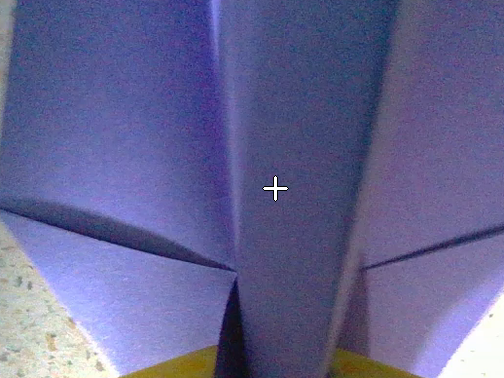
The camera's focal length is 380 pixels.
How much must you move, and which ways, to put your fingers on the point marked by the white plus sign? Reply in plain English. 0.1 centimetres right, 4.7 centimetres up and 0.1 centimetres back in the hand's frame.
